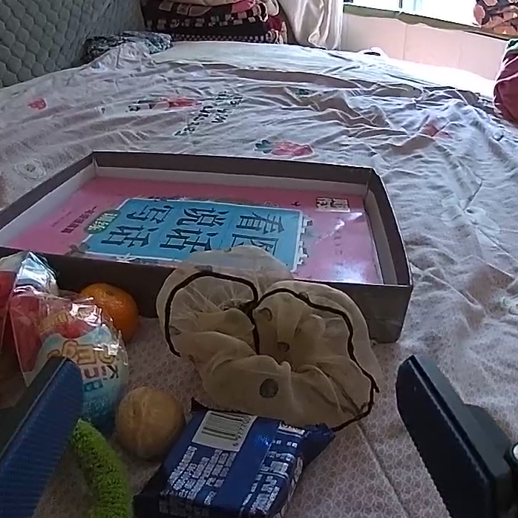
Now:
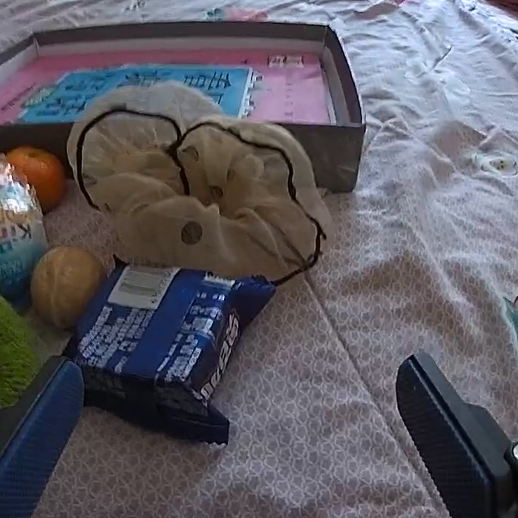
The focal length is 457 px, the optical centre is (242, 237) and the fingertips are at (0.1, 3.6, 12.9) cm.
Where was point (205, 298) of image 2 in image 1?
[280, 444]
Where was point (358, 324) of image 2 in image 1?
[402, 464]
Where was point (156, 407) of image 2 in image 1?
out of view
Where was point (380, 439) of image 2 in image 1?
out of view
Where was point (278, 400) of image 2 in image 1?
out of view
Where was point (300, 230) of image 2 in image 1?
[357, 384]
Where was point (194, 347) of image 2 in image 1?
[273, 486]
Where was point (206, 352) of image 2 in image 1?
[282, 490]
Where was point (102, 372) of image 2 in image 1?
[191, 504]
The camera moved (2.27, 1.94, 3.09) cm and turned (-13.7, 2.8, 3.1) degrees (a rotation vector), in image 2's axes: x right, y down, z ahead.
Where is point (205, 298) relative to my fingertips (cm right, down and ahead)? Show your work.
In image 1: (280, 444)
Lens distortion: too large to triangulate
Estimated depth ≈ 15.5 cm
Right of the camera = (x − centre x) × depth / focal length = (205 − 242) × 15.5 / 457 = -1.3 cm
Down from the camera = (y − centre y) × depth / focal length = (298 − 237) × 15.5 / 457 = 2.1 cm
From the fingertips = (right, down, depth) − fingertips = (-1.3, 2.1, 15.5) − (0.1, 3.6, 12.9) = (-1.4, -1.5, 2.6) cm
If I closed now, would that point be between the fingertips? no
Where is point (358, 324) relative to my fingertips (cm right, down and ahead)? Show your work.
In image 1: (402, 464)
Lens distortion: too large to triangulate
Estimated depth ≈ 17.4 cm
Right of the camera = (x − centre x) × depth / focal length = (358 − 242) × 17.4 / 457 = 4.4 cm
Down from the camera = (y − centre y) × depth / focal length = (324 − 237) × 17.4 / 457 = 3.3 cm
From the fingertips = (right, down, depth) − fingertips = (4.4, 3.3, 17.4) − (0.1, 3.6, 12.9) = (4.3, -0.3, 4.5) cm
If I closed now, would that point be between the fingertips? no
